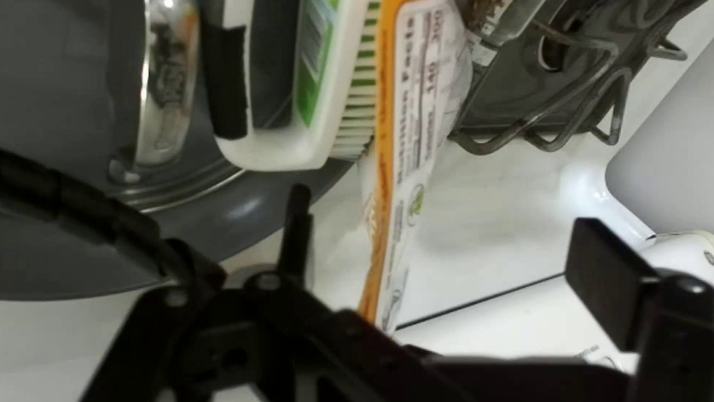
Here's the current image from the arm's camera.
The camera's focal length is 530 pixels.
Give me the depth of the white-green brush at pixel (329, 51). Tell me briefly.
About 18.1 cm.

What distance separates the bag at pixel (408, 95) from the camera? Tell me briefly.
15.4 cm.

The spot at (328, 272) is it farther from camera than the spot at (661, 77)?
Nope.

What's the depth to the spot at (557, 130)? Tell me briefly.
46.5 cm.

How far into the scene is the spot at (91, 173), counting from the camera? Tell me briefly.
About 21.1 cm from the camera.

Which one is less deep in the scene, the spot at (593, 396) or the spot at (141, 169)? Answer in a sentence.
The spot at (593, 396) is nearer.

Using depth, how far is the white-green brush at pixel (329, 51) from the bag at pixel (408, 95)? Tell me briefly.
Just about 4.2 cm.

